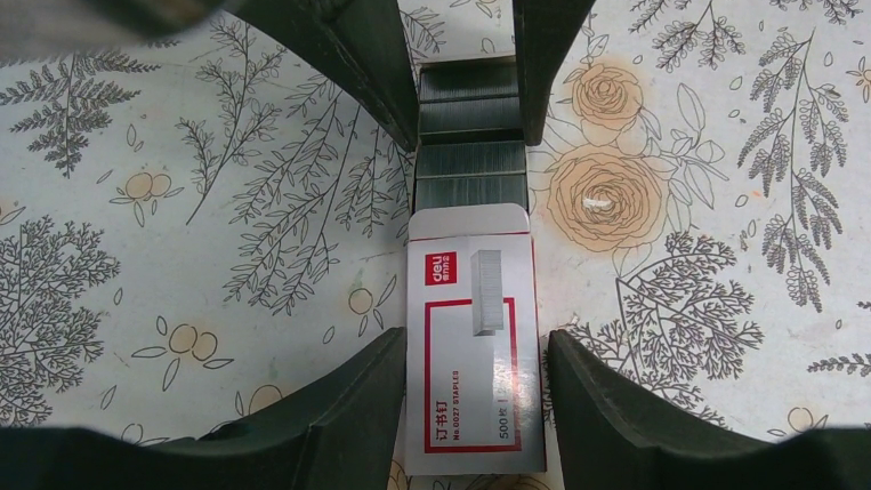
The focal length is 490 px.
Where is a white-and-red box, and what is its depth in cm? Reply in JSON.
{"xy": [475, 425], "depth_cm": 13.5}
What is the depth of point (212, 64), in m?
0.188
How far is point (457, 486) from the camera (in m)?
0.142
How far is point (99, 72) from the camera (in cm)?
18.8
